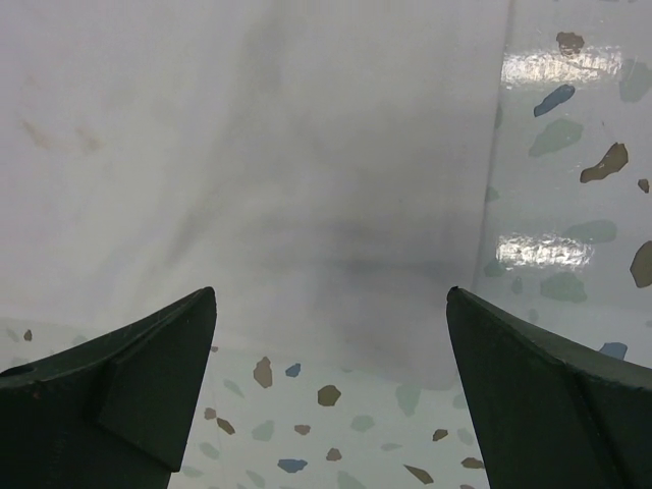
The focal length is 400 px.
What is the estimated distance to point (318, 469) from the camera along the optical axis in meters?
0.244

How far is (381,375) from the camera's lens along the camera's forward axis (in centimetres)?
21.3

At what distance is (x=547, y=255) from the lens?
17.5 cm

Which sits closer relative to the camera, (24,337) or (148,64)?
(148,64)

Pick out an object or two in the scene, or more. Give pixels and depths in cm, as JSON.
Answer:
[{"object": "white t-shirt", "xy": [255, 153], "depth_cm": 19.2}]

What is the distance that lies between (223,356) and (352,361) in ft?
0.253

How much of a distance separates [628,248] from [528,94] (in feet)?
0.254

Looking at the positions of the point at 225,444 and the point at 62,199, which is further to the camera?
the point at 225,444

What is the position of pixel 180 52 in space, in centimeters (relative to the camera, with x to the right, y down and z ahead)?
(-7.1, -9.2, 18.5)

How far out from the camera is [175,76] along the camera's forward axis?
18.9 centimetres

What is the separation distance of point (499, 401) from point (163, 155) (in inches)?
7.31

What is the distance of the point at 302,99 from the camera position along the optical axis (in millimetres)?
179

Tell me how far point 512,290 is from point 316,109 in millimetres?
122

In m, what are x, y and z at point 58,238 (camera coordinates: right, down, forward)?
(-0.164, -0.007, 0.235)

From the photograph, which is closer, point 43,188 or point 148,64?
point 148,64

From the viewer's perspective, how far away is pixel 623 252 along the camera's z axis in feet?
0.551

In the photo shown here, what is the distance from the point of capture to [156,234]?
0.218m

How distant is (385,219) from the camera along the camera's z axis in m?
0.187
